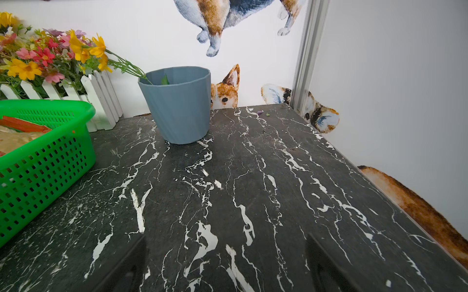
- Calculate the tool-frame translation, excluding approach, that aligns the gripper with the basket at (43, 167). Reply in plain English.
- The in-plane displacement from the gripper axis to the basket at (43, 167) amounts to 0.249 meters left and 0.032 meters down.
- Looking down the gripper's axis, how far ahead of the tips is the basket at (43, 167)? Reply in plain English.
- In the gripper's forward direction, the gap from the tips to the basket measures 0.120 meters.
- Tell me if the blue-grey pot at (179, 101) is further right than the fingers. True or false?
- false
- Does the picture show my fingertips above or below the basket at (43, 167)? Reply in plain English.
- In the picture, the fingertips are below the basket at (43, 167).
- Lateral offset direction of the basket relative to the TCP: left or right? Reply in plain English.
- For alignment with the basket, the direction of travel is left.
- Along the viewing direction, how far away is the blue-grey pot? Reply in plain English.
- Along the camera's viewing axis, the blue-grey pot is 0.281 meters out.
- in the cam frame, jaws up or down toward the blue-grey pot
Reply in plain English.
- From the wrist cam's viewpoint, getting the tool on the blue-grey pot means going up.
